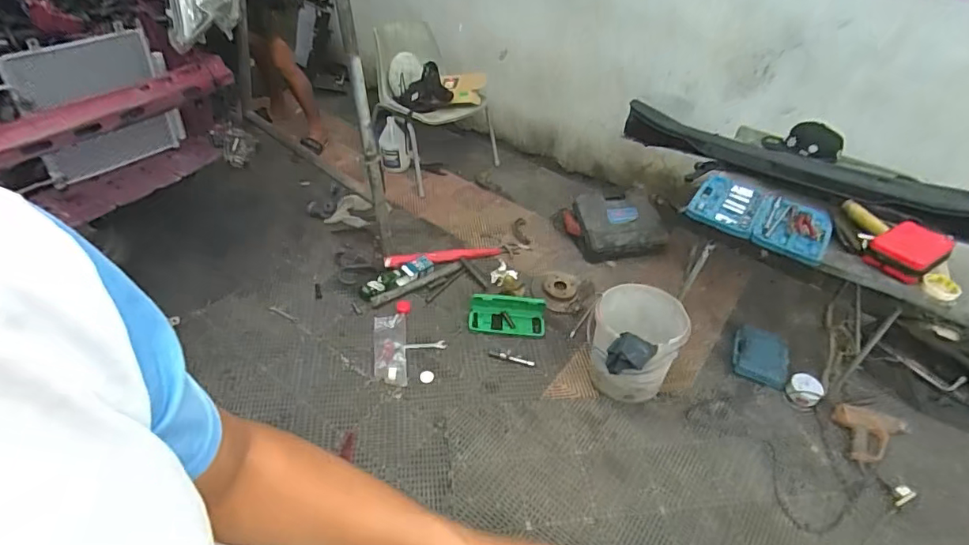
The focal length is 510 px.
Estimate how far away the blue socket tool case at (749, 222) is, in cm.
157.2
